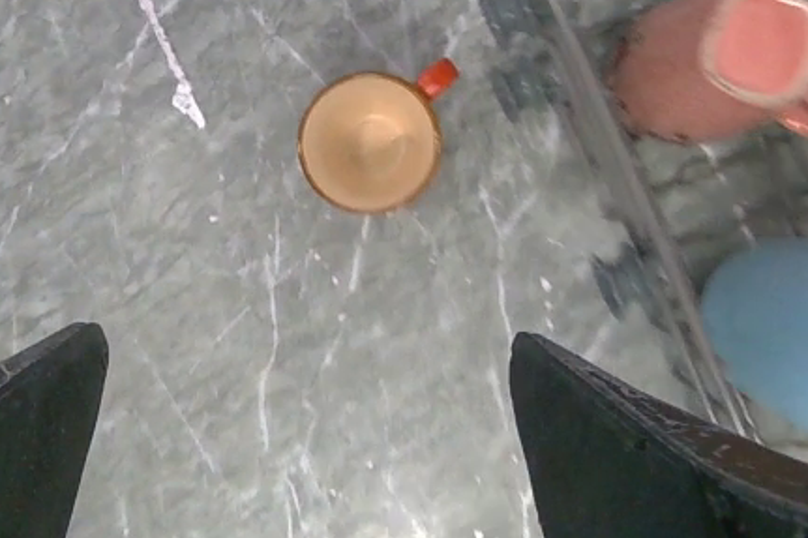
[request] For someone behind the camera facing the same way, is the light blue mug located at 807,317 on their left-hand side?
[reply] No.
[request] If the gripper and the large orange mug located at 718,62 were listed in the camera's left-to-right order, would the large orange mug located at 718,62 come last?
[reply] Yes.
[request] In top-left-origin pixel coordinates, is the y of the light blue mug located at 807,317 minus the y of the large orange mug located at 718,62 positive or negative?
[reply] Positive.
